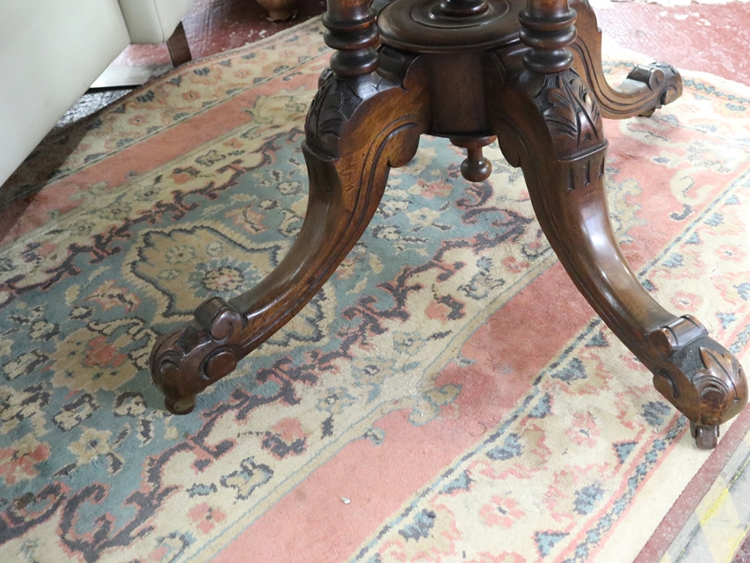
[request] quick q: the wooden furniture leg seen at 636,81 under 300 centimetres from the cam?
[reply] Yep.
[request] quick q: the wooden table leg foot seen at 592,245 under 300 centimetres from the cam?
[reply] Yep.
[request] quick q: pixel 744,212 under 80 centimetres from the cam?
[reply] Nope.
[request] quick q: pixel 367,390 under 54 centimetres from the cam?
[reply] Nope.
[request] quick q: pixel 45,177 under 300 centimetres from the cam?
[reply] Yep.
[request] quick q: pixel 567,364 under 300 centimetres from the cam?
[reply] Yep.
